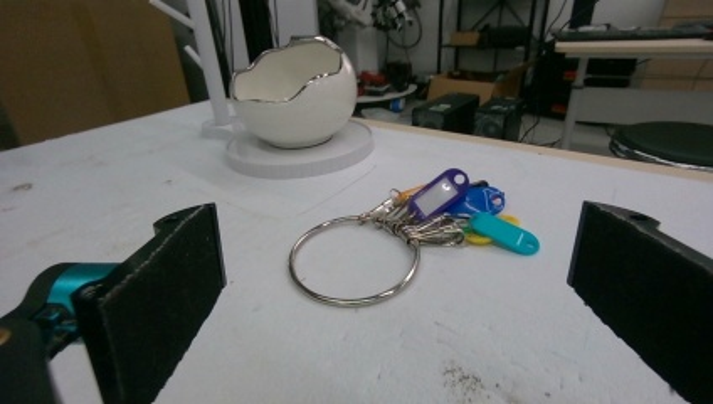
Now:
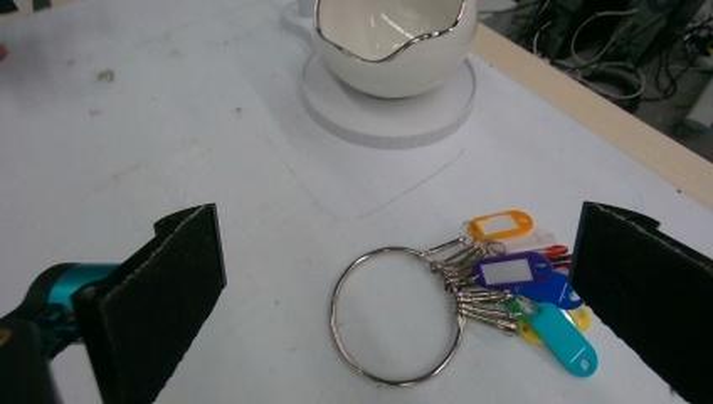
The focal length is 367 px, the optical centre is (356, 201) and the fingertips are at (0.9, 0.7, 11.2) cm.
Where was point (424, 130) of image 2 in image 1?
[340, 154]
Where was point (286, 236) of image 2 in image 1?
[231, 239]
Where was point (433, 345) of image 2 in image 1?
[396, 269]
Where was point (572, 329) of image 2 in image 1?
[507, 223]
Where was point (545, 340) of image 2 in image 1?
[490, 236]
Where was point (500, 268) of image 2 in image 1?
[429, 195]
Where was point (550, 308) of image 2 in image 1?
[483, 215]
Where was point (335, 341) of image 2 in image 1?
[305, 288]
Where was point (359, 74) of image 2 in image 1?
[277, 121]
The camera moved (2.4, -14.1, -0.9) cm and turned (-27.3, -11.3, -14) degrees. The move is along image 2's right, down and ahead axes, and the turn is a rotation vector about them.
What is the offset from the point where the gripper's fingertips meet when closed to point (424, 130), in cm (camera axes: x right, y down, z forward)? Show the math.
Match in image 1: (340, 154)
Lens distortion: small
Without the rotation = (340, 154) rotated by (27.3, 11.3, 14) degrees = (458, -46)
Parallax in y = -46 − 130 = -176 px
Pixels from centre = -46 − 201 = -247 px
Depth = (focal length × move down − pixels from centre × move ahead) ÷ parallax = (367 × (-14.1) − (-247) × (-0.9)) ÷ (-176) = (-5174.7 − 222.3) ÷ (-176) = -5397 ÷ (-176) = 30.7 cm
Right of the camera = (x − centre x) × depth ÷ focal length = (424 − 356) × 30.7 ÷ 367 = 5.7 cm
Down from the camera = (y − centre y) × depth ÷ focal length = (130 − 201) × 30.7 ÷ 367 = -5.9 cm
From the fingertips = (right, down, depth) − fingertips = (5.7, -5.9, 30.7) − (0.9, 0.7, 11.2) = (4.8, -6.6, 19.5) cm
Between the fingers? no
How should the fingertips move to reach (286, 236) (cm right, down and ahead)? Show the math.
Match in image 1: (231, 239)
Lens distortion: small
Without the rotation = (231, 239) rotated by (27.3, 11.3, 14) degrees = (318, 36)
Parallax in y = 36 − 236 = -200 px
Pixels from centre = 36 − 201 = -165 px
Depth = (focal length × move down − pixels from centre × move ahead) ÷ parallax = (367 × (-14.1) − (-165) × (-0.9)) ÷ (-200) = (-5174.7 − 148.5) ÷ (-200) = -5323.2 ÷ (-200) = 26.6 cm
Right of the camera = (x − centre x) × depth ÷ focal length = (286 − 356) × 26.6 ÷ 367 = -5.1 cm
Down from the camera = (y − centre y) × depth ÷ focal length = (236 − 201) × 26.6 ÷ 367 = 2.5 cm
From the fingertips = (right, down, depth) − fingertips = (-5.1, 2.5, 26.6) − (0.9, 0.7, 11.2) = (-6.0, 1.8, 15.4) cm
Between the fingers? no
